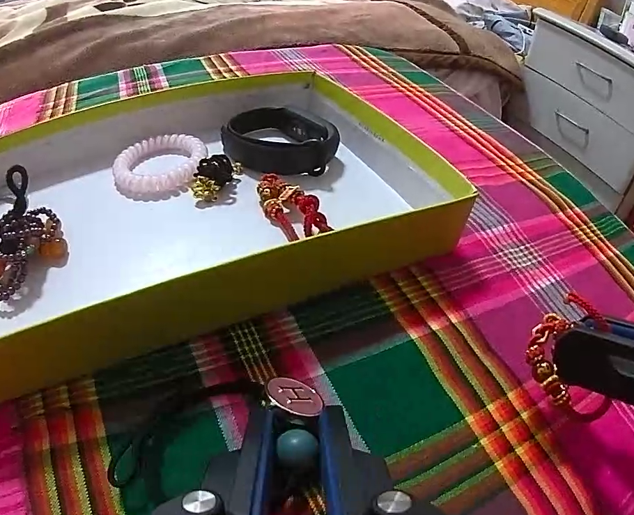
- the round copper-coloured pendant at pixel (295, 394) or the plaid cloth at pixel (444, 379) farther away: the plaid cloth
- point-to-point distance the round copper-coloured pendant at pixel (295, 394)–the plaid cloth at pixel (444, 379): 5.7 cm
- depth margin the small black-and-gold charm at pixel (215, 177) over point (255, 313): 4.6 cm
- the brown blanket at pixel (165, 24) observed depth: 69.1 cm
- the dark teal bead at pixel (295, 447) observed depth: 10.9 cm
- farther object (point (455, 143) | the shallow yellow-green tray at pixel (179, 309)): point (455, 143)
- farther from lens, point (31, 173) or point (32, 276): point (31, 173)
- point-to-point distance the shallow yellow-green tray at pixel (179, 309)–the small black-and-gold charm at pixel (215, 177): 8.8 cm
